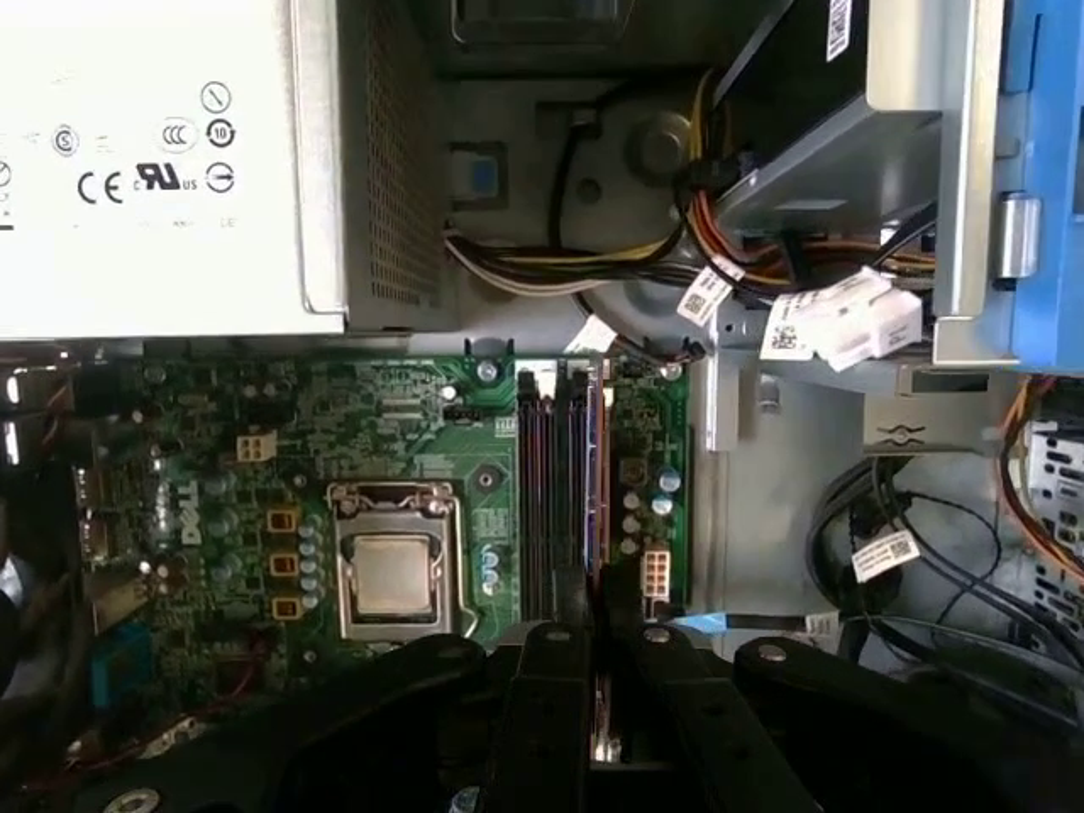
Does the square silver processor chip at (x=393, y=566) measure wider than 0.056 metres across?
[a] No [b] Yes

a

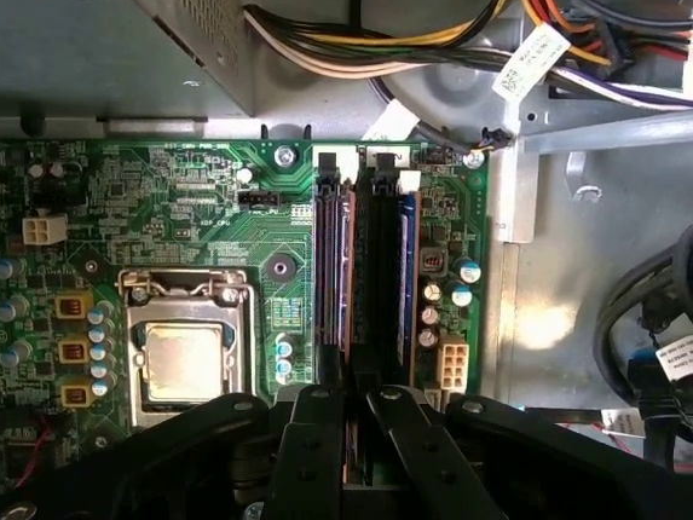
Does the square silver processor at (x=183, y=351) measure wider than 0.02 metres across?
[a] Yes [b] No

a

